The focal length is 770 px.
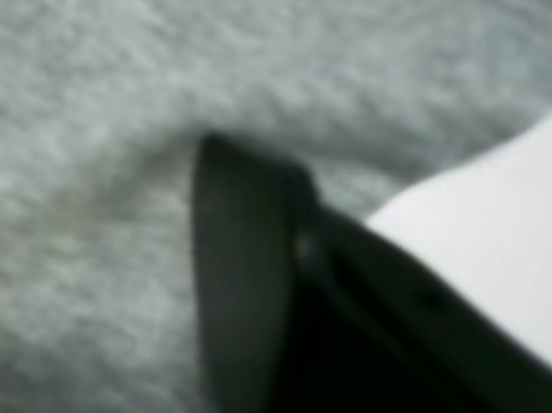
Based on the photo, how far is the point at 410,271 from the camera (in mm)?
88

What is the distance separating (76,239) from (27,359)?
21 mm

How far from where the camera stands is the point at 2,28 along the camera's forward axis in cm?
11.6

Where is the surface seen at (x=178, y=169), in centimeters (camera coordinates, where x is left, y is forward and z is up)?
(1.5, 11.9, 0.6)

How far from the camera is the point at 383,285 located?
8.5 centimetres

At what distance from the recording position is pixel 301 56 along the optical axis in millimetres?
121

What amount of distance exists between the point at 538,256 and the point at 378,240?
0.041 m

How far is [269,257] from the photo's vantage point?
8.8cm

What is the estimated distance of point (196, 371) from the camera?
0.389ft

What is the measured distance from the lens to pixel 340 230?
0.093 metres

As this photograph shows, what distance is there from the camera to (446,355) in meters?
0.075

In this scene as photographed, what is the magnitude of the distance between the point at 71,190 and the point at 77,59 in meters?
0.021

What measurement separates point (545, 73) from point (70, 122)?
0.222 ft

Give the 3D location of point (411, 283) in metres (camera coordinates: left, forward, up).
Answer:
(-0.013, 0.086, -0.008)

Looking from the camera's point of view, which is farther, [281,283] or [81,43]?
[81,43]

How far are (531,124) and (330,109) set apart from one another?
0.089 ft

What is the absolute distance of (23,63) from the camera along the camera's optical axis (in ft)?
0.381

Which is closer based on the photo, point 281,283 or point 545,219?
point 281,283

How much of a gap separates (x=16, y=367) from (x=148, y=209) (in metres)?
0.033

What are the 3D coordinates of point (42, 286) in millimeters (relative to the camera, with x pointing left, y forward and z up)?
(36, 117, -13)

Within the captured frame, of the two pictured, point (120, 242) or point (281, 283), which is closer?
point (281, 283)
